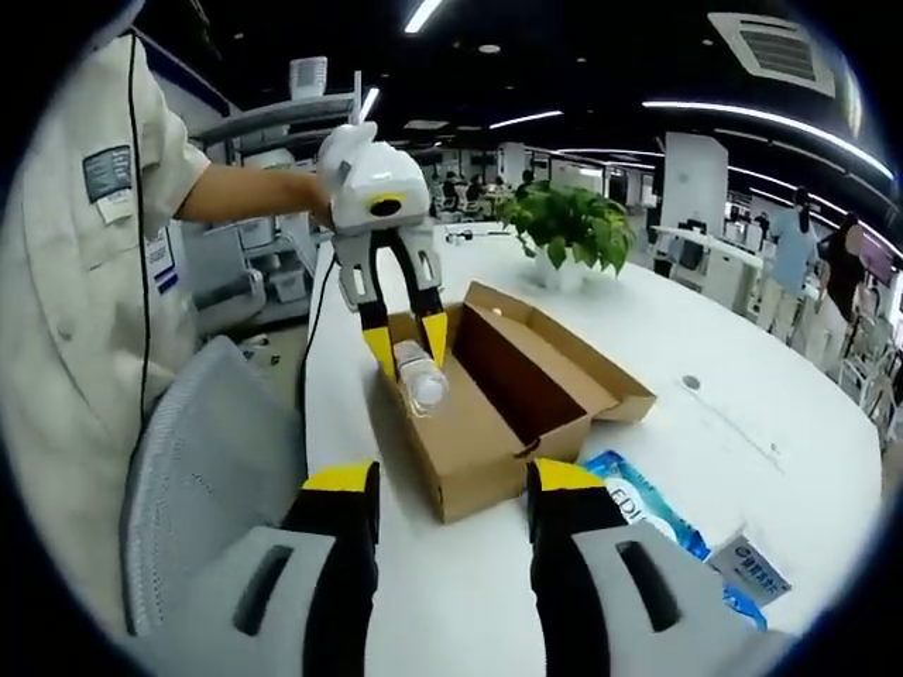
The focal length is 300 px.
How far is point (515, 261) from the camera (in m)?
1.011
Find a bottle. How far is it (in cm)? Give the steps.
Location: (421, 377)
Opposite edges: (404, 383), (438, 369)
Size in the image = sqrt((438 - 404)^2 + (383 - 369)^2) = 37 px
True size: about 2.5 cm
Distance from the camera = focal length * true size / size in the image = 300 * 2.5 / 37 = 20.3 cm
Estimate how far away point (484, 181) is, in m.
5.865
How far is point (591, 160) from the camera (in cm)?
499.6
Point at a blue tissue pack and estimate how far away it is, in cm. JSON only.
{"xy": [641, 501], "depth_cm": 20.8}
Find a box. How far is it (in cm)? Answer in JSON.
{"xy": [528, 387], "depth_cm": 33.9}
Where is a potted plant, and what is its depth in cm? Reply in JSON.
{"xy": [572, 229], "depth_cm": 64.0}
